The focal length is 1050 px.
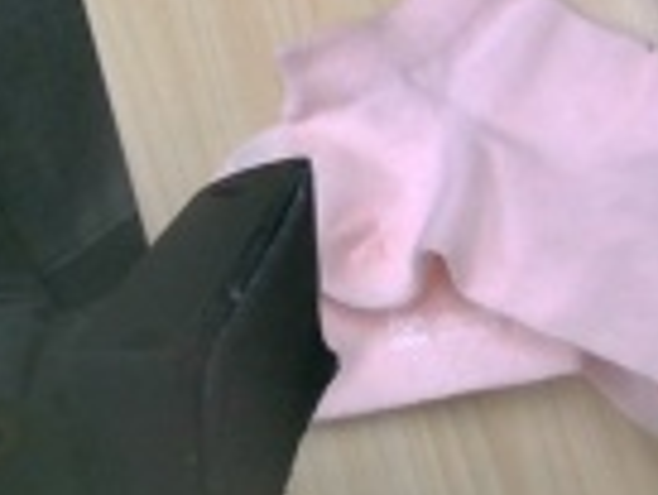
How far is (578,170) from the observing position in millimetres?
247

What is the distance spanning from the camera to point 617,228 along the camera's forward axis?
23.0cm

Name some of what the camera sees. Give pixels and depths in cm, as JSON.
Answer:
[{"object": "pink sock", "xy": [564, 209], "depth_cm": 24.1}]

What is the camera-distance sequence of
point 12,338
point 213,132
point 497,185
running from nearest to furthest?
point 497,185 → point 213,132 → point 12,338

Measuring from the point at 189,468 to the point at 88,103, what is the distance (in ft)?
1.233

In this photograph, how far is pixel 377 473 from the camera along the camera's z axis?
25.9cm

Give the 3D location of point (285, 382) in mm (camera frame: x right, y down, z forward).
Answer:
(-3, 11, 92)

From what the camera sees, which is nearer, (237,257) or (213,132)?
(237,257)

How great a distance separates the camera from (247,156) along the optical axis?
286 millimetres

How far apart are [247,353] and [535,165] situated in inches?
7.11

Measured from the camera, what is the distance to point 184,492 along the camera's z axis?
74mm

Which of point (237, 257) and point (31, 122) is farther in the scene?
point (31, 122)

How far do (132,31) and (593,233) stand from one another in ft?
0.493

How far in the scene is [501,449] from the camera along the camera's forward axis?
0.818ft

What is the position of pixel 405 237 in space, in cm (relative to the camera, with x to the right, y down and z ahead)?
(2.0, -0.2, 25.7)

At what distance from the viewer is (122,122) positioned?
0.998 ft

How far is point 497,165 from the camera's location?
0.821 ft

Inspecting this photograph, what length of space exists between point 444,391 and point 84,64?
0.792 feet
